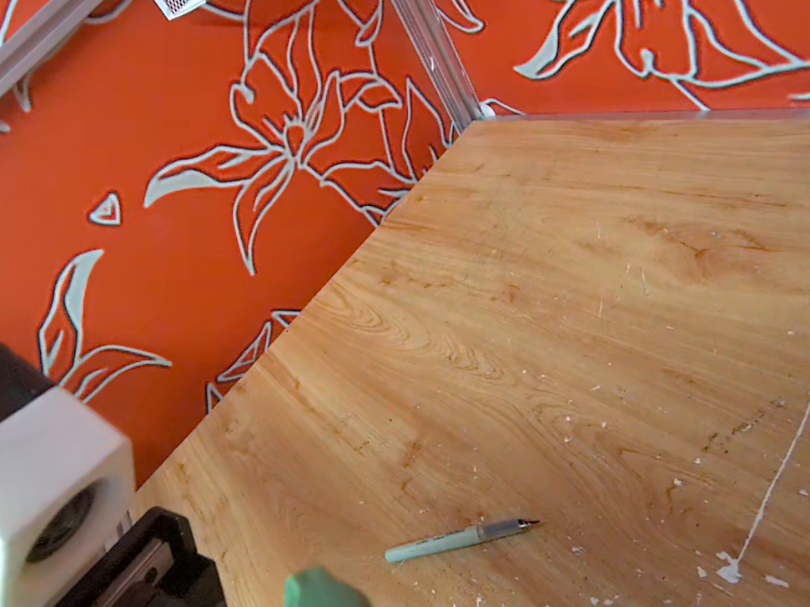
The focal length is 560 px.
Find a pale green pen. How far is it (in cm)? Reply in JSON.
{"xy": [460, 539], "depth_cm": 41.7}
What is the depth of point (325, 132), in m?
0.782
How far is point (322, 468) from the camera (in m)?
0.564
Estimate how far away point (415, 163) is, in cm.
86.5
